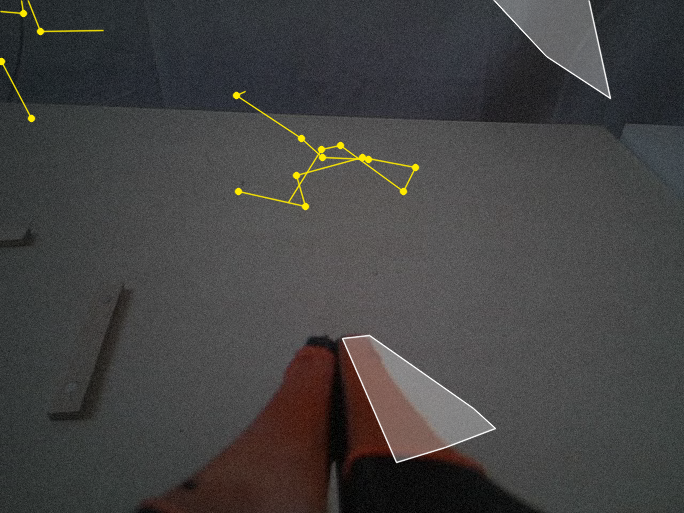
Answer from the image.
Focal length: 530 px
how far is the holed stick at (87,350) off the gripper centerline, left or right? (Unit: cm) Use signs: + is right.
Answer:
-16.1
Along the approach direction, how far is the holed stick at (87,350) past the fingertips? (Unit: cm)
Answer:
19.5
